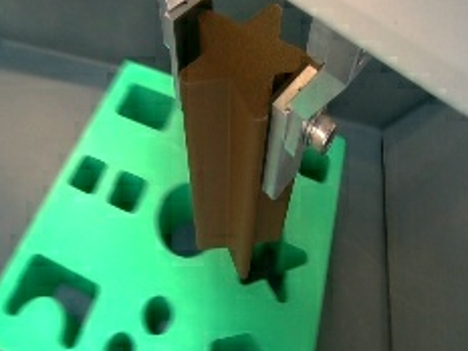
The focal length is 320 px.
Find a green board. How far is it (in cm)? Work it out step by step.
Pixel: (107, 297)
Edges: (37, 217), (317, 321)
Apparent size = √((317 - 37)² + (321 - 217)²) = 299 px
Real size ≈ 22.5 cm
Distance = focal length × real size / apparent size = 320 × 22.5 / 299 = 24.1 cm
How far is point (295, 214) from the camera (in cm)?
25.7
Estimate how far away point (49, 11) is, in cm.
37.8
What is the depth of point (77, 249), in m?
0.24
